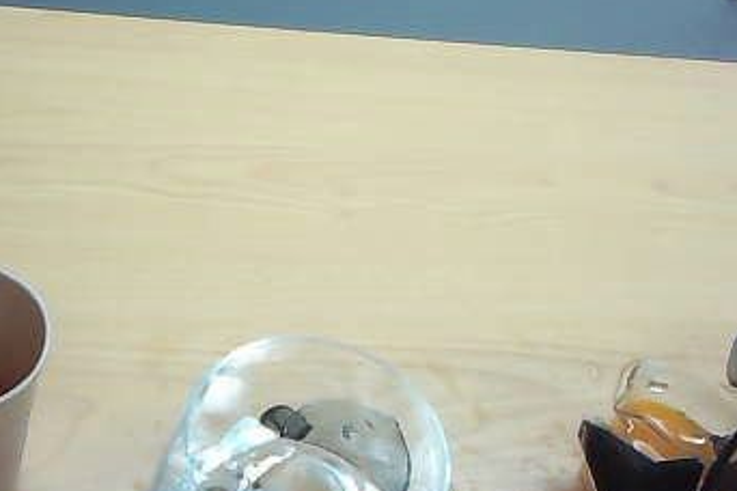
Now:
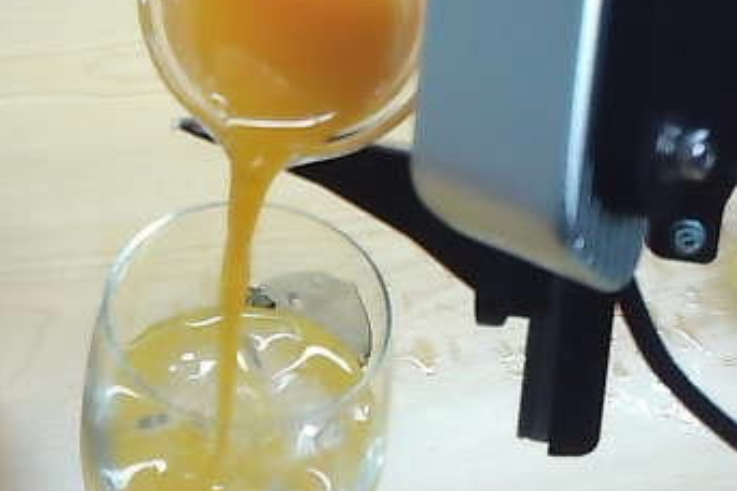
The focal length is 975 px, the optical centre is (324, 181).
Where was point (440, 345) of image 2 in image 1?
[462, 489]
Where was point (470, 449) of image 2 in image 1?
out of view
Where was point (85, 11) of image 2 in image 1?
[157, 111]
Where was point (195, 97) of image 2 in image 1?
moved
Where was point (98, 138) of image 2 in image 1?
[154, 235]
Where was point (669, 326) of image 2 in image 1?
out of view
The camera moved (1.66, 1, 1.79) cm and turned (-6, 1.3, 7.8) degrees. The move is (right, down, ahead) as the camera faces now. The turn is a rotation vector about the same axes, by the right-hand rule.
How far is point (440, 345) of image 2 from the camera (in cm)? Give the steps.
Same point in image 1: (462, 489)
Lens distortion: small
Without the rotation = (462, 489) rotated by (6, -1.3, -7.8) degrees = (469, 360)
Shift in x = 469 - 440 = 29 px
Pixels from centre = 469 - 324 = 145 px
Depth = (focal length × move right - pixels from centre × move ahead) / shift = (975 × 1.66 - 145 × 1.79) / 29 = (1618.5 - 259.55) / 29 = 1358.95 / 29 = 46.9 cm
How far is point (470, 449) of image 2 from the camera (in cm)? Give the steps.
Same point in image 1: out of view, so can't triangulate
Estimated depth ≈ 42.7 cm
